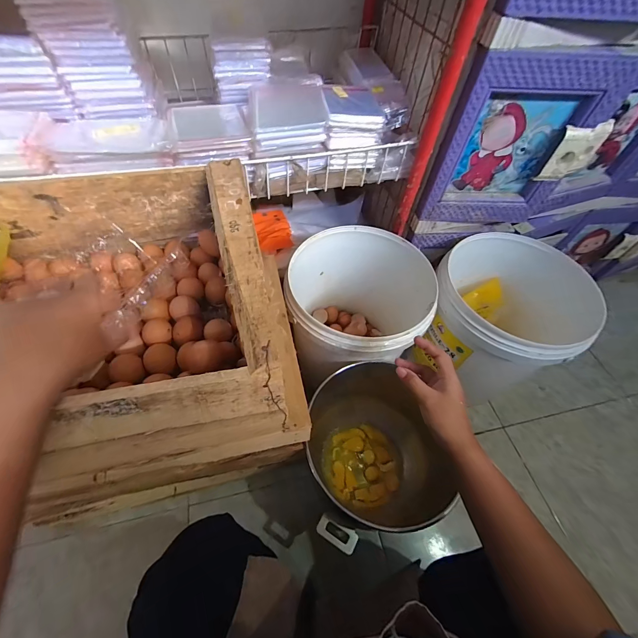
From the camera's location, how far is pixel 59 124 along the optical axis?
504 millimetres

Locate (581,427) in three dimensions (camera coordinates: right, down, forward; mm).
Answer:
(688, 282, 868)

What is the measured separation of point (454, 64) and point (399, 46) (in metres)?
0.241

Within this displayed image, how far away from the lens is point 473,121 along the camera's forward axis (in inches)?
21.05

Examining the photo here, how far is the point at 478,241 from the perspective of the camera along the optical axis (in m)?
0.792

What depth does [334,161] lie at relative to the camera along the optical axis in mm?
584

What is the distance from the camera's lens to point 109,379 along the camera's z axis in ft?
1.367

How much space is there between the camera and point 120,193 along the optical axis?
48.1 cm

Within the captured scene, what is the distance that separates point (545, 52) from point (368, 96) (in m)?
0.266

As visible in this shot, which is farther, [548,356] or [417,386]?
[548,356]

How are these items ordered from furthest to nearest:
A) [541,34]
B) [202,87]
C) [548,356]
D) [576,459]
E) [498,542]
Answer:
[576,459]
[202,87]
[548,356]
[541,34]
[498,542]

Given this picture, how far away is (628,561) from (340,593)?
61.7cm

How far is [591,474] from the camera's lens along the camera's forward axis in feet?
2.613

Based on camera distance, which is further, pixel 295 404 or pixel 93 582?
pixel 93 582

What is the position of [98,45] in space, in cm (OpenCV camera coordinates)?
(-35.9, -44.6, 48.1)

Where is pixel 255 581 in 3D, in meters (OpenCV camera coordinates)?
(-0.075, 0.305, 0.378)

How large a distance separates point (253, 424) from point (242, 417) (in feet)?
0.099

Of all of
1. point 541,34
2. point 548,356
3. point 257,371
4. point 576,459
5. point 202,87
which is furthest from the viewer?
point 576,459

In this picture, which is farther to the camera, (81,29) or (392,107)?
(392,107)

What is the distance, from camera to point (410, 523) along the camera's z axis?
2.245 ft

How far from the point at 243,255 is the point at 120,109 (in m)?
0.464

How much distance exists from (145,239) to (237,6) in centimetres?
51.4

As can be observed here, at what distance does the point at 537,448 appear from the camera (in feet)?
2.717
